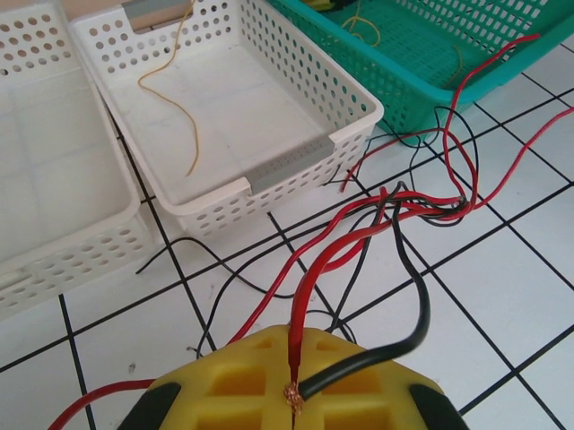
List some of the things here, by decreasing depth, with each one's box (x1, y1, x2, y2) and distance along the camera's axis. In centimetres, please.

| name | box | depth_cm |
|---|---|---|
| green plastic basket | [268, 0, 574, 133] | 48.3 |
| white plastic basket | [71, 0, 383, 236] | 41.9 |
| white plastic basket | [0, 3, 152, 318] | 35.5 |

